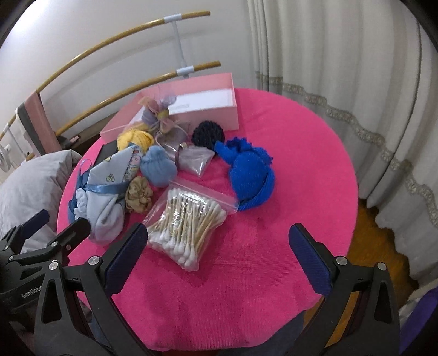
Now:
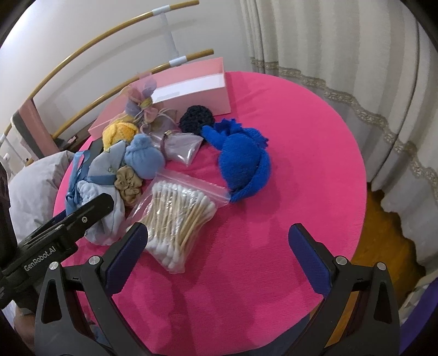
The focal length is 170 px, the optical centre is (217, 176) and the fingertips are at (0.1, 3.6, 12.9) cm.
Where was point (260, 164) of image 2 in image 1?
[266, 180]
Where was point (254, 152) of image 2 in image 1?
[261, 169]
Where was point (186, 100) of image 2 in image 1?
[199, 115]
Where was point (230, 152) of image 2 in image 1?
[240, 168]
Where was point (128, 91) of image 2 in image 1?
[148, 101]
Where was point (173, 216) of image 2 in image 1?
[189, 220]
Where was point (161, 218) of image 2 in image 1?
[179, 221]
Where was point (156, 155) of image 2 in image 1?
[170, 166]
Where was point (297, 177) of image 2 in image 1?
[297, 192]
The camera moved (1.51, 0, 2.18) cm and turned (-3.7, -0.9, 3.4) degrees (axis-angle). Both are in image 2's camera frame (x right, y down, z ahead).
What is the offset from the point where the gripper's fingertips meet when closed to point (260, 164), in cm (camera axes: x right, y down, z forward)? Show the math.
In image 1: (266, 180)
Lens distortion: small
Corrected for the turn = (266, 180) rotated by (3.7, 0.9, -3.4) degrees = (269, 166)
Parallax in x = 269 - 260 = 9 px, too small to triangulate
Depth by eye ~ 14.0 cm
Right of the camera ~ 3.7 cm
Down from the camera ~ -1.0 cm
From the fingertips = (right, down, depth) - fingertips = (3.7, -1.0, 14.0) - (0.1, 3.6, 12.9) = (3.6, -4.6, 1.1) cm
If I closed now, would that point be between the fingertips? no
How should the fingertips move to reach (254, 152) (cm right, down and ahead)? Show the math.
In image 1: (261, 169)
Lens distortion: too large to triangulate
Depth by eye ~ 14.1 cm
Right of the camera = (x - centre x) * depth / focal length = (254 - 217) * 14.1 / 170 = 3.1 cm
Down from the camera = (y - centre y) * depth / focal length = (152 - 176) * 14.1 / 170 = -2.0 cm
From the fingertips = (right, down, depth) - fingertips = (3.1, -2.0, 14.1) - (0.1, 3.6, 12.9) = (3.0, -5.6, 1.2) cm
If I closed now, would that point be between the fingertips? no
